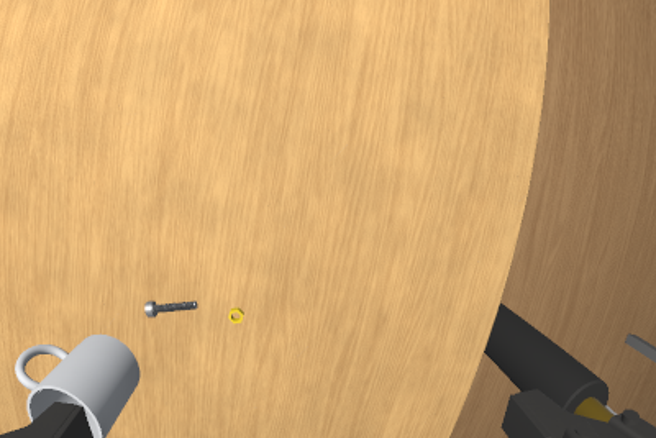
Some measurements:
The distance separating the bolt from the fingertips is 288 mm.
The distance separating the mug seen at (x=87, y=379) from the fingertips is 280 mm.
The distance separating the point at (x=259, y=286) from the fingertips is 273 mm.
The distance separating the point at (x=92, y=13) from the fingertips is 388 mm.
